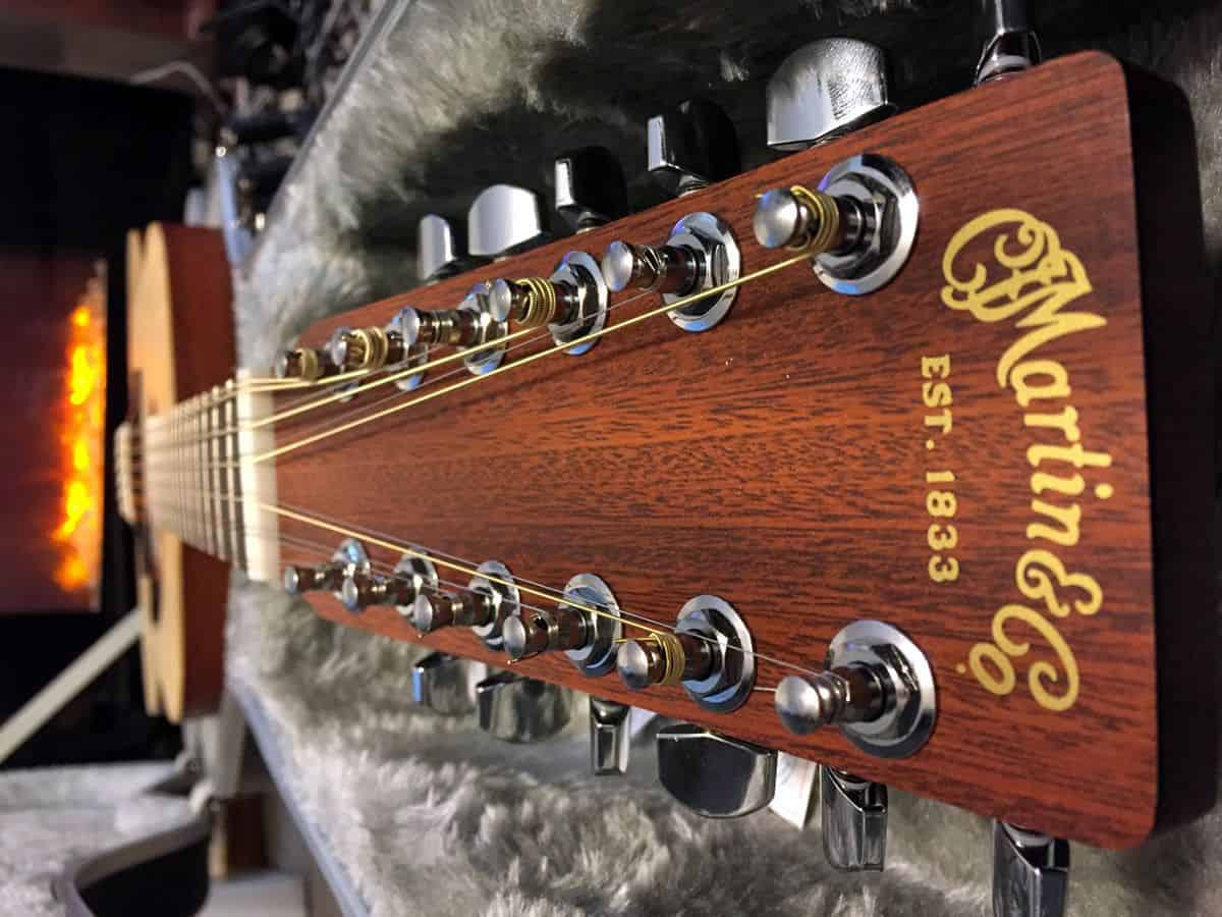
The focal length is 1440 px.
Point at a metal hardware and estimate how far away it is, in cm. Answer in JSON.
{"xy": [855, 218], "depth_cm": 18.7}
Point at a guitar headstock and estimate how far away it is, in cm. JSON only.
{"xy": [814, 457], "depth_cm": 20.0}
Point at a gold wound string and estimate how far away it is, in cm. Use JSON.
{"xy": [524, 362], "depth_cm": 25.6}
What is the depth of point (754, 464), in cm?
21.0
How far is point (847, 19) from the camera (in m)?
0.239
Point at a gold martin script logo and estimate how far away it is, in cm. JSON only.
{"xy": [1052, 426], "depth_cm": 17.0}
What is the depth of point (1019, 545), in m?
0.175
